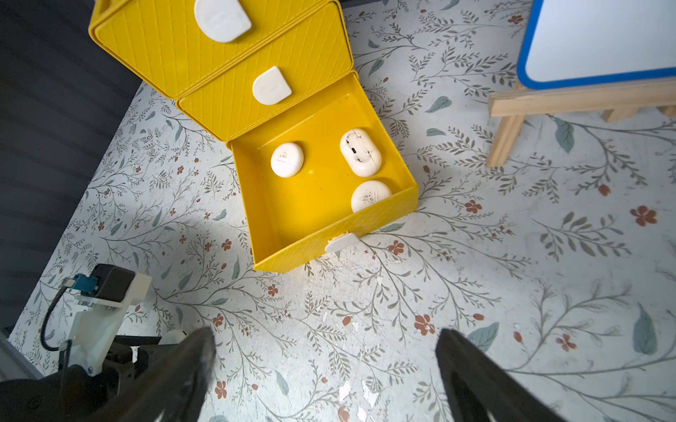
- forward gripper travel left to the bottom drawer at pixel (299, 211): 23.0 cm
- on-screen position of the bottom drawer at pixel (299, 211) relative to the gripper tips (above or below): Above
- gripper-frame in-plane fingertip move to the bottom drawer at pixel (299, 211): Left by 4.1 cm, then down by 6.6 cm
